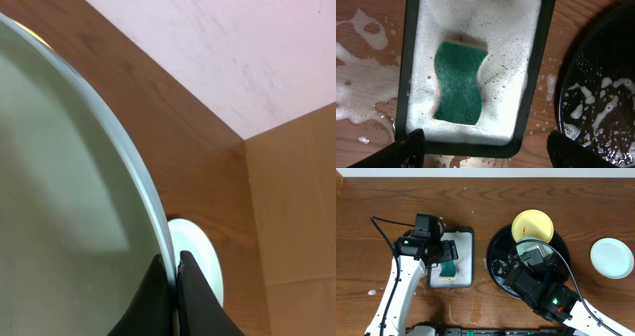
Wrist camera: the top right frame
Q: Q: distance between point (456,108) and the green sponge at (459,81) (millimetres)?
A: approx. 41 millimetres
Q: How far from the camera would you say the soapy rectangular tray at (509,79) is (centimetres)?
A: approx. 24.8 centimetres
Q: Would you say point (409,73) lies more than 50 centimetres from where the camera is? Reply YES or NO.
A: NO
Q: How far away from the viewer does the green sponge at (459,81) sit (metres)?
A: approx. 0.219 metres
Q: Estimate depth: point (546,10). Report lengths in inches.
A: approx. 9.2 inches
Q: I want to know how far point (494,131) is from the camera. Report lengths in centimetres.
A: approx. 25.8 centimetres
